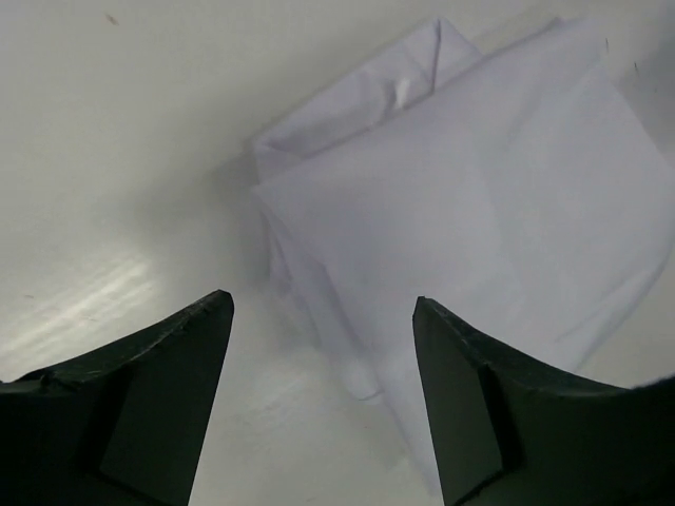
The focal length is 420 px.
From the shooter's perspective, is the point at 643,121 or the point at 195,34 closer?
the point at 195,34

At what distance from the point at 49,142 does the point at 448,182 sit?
223 millimetres

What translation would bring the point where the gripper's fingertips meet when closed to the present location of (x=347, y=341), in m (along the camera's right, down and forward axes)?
(0.013, 0.039, 0.126)

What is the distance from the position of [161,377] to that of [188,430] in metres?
0.03

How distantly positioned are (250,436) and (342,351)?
0.08 meters

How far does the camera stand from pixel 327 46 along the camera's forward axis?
25.1 centimetres

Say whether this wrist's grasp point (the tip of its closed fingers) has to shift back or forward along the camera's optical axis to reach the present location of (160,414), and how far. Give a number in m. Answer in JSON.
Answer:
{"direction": "back", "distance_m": 0.057}

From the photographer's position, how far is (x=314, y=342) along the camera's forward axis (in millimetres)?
269

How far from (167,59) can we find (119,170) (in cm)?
6.6

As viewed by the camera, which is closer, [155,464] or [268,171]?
[155,464]

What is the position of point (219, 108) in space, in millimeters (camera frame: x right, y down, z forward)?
(-67, -85, 235)

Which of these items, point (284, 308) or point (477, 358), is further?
point (284, 308)

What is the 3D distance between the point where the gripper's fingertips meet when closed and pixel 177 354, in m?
0.06

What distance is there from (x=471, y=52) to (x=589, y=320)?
0.22 meters

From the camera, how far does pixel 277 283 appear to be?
10.12 inches

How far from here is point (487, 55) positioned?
284mm

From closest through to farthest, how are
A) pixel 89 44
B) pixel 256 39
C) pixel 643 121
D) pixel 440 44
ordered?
pixel 89 44, pixel 256 39, pixel 440 44, pixel 643 121

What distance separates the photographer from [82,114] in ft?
0.70

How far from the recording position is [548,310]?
0.981 feet

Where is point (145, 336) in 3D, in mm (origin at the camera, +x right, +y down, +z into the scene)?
(-47, 19, 100)

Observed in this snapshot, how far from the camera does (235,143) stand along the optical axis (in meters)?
0.24

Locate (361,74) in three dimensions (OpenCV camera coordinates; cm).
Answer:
(1.5, -11.2, 25.3)

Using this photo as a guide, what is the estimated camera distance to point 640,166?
0.997 ft

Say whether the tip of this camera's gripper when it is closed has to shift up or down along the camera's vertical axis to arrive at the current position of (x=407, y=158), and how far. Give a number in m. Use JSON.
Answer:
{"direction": "up", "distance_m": 0.076}

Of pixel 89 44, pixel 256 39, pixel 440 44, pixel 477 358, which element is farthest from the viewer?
pixel 440 44

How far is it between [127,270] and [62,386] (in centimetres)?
18.0

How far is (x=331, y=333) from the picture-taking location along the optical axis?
27.1cm
